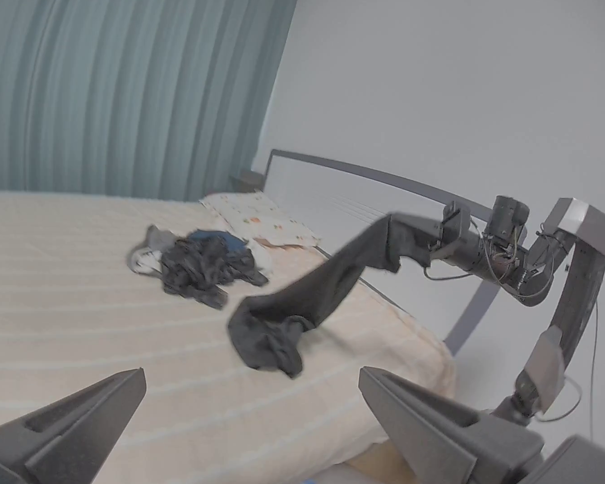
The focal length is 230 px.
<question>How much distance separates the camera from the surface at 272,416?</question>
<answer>It's 0.329 metres away.</answer>
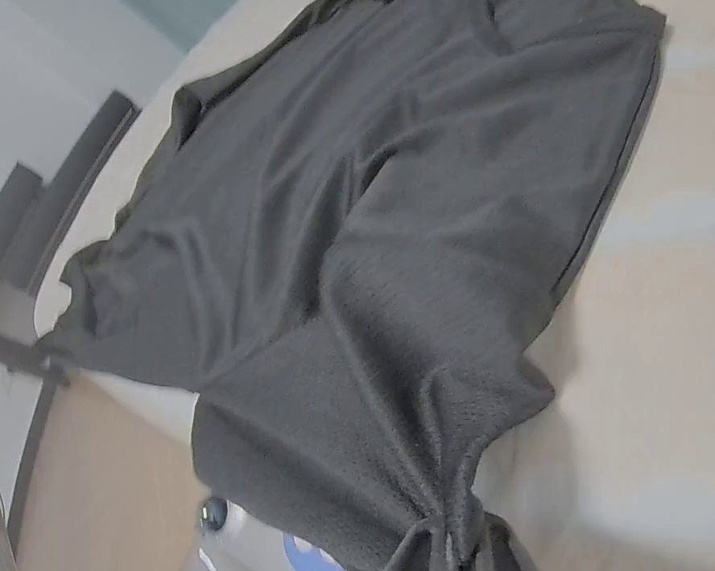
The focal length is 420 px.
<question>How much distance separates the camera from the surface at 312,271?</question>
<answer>It's 0.189 metres away.</answer>
